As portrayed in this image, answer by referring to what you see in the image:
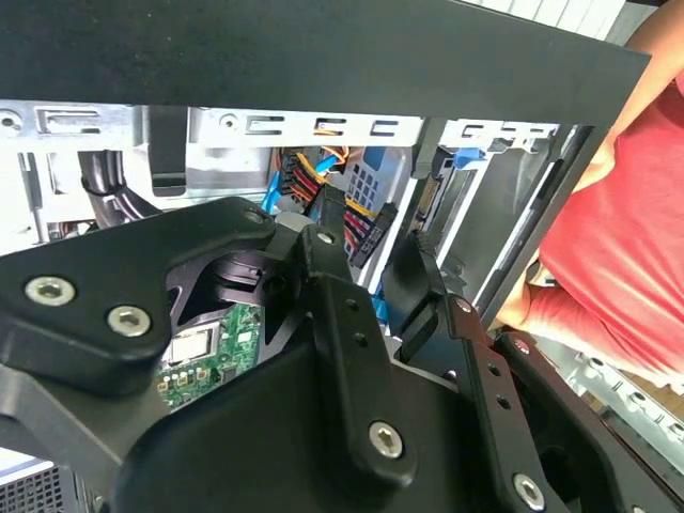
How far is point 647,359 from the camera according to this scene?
0.713 m

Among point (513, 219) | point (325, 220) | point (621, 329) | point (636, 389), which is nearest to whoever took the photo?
point (325, 220)

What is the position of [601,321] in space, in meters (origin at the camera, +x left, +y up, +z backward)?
(-0.462, -0.120, -0.743)

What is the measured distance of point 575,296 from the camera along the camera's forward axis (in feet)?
2.497

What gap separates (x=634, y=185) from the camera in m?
0.652

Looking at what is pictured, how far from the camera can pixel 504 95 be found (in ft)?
0.531

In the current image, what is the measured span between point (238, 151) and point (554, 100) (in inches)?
8.32

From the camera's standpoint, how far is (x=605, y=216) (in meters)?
0.686

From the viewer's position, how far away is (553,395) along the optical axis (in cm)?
10.2

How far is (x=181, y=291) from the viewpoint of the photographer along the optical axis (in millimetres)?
91

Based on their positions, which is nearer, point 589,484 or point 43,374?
point 43,374

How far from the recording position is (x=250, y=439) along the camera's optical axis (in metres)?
0.065

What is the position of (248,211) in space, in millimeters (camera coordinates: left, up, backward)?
(24, 11, -112)

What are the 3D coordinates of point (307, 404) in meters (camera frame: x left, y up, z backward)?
(0.006, -0.027, -0.075)

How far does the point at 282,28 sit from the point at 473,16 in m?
0.066

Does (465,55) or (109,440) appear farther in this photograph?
(465,55)

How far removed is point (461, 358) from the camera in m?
0.100

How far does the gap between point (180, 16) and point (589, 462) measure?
0.420 ft

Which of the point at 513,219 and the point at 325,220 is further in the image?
the point at 513,219

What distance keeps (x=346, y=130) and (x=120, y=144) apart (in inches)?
2.63

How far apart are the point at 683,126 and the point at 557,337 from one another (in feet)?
1.336

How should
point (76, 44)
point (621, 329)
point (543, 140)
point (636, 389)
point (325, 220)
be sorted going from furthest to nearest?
1. point (636, 389)
2. point (621, 329)
3. point (543, 140)
4. point (325, 220)
5. point (76, 44)

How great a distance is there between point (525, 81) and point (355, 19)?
85 millimetres
